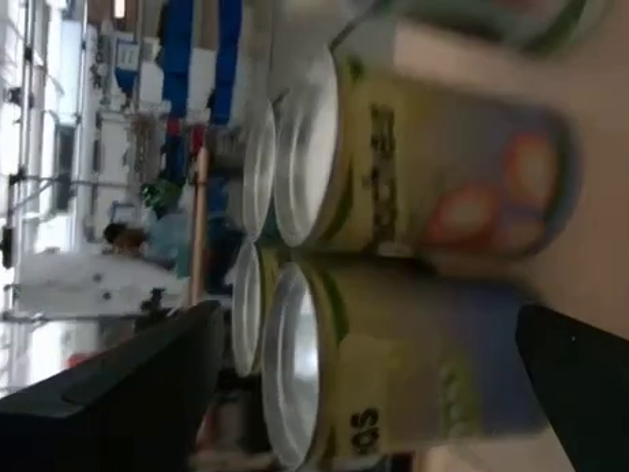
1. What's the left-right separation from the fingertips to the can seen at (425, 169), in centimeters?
1.4cm right
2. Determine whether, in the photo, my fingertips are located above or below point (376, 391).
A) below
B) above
B)
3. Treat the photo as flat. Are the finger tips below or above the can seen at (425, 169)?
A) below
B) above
A)
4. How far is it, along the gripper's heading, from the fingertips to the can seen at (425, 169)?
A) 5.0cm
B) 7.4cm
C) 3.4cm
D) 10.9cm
C)
